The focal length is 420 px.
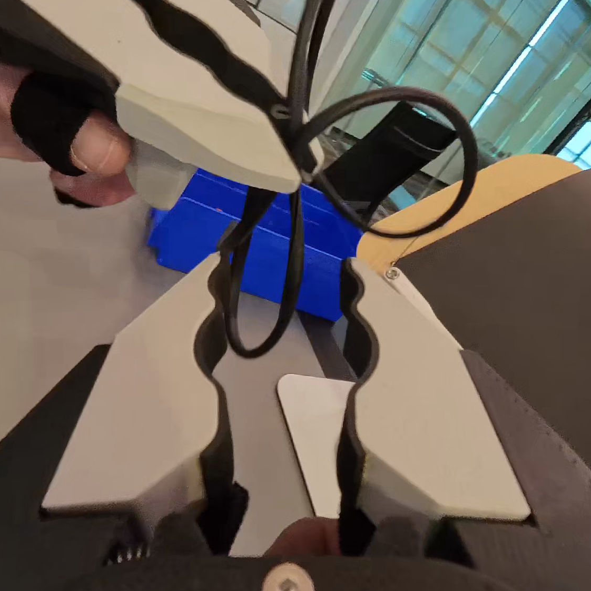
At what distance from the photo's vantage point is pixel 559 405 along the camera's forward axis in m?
0.29

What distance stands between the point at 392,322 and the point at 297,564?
0.06m

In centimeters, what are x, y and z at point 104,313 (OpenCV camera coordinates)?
(-18.7, 1.8, 40.8)

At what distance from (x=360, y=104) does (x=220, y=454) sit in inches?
3.89

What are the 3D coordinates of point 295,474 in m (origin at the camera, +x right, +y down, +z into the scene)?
(-0.001, 0.162, 0.382)

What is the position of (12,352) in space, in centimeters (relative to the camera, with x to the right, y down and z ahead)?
(-22.6, 4.5, 33.1)

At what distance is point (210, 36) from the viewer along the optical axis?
0.457ft

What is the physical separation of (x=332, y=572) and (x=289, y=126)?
0.12m

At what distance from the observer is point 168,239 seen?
48.4cm

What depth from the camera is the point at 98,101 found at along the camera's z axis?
0.395ft

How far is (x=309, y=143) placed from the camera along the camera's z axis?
130mm

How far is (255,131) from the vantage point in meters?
0.12

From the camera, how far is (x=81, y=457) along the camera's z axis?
0.222 feet

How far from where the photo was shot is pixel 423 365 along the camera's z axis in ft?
0.29

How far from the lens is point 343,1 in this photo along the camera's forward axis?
190.50 inches

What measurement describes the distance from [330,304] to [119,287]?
27.5 cm
